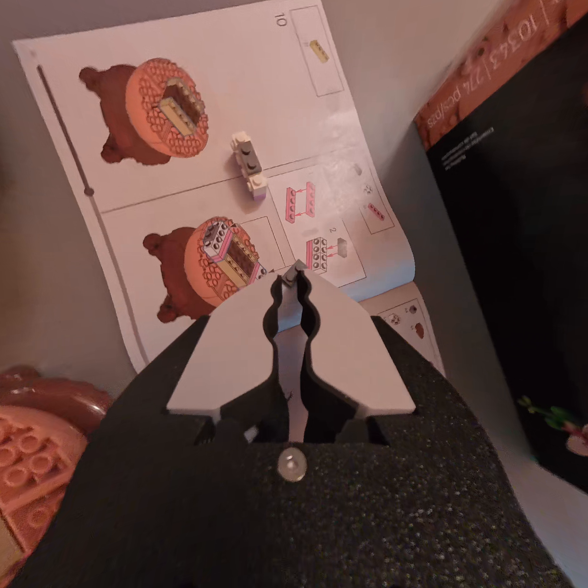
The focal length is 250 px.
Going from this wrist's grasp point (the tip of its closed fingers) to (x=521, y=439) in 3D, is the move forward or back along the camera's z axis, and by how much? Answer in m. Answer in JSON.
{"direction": "forward", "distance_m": 0.035}

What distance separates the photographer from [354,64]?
0.162m

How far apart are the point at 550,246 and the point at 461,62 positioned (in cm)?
10.6

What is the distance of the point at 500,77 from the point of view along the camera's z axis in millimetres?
116

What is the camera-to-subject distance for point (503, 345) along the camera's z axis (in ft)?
0.550

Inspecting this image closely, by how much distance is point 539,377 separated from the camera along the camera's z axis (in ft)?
0.495

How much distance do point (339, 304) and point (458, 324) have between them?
0.121 metres

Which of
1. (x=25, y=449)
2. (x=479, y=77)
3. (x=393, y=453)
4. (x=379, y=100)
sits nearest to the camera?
(x=393, y=453)

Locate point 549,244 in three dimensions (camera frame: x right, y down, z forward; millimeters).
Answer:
(126, -25, 122)

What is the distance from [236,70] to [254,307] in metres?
0.152

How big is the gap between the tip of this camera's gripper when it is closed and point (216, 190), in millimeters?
68

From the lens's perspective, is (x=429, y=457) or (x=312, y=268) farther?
(x=312, y=268)

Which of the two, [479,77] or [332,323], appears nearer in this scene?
[332,323]

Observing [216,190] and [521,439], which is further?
[521,439]

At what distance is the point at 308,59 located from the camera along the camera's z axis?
15.7 cm

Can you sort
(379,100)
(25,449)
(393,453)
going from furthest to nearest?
(379,100)
(25,449)
(393,453)

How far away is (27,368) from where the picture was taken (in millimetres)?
123

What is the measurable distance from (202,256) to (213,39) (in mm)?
131

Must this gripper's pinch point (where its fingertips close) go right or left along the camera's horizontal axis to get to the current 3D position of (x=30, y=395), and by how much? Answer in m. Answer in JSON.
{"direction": "left", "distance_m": 0.114}

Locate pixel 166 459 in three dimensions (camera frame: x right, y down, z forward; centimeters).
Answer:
(-2.8, 3.6, 5.3)

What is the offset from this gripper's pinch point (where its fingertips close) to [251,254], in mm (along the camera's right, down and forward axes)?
(-23, -13, 2)

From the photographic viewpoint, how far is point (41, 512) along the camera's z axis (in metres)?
0.084

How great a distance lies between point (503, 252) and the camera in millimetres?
145

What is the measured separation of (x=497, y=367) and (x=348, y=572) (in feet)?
0.642

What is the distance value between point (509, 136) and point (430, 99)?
0.056 meters

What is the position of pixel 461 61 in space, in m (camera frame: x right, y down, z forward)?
(0.089, -0.124, 0.131)

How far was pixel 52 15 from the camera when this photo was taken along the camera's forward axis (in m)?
0.134
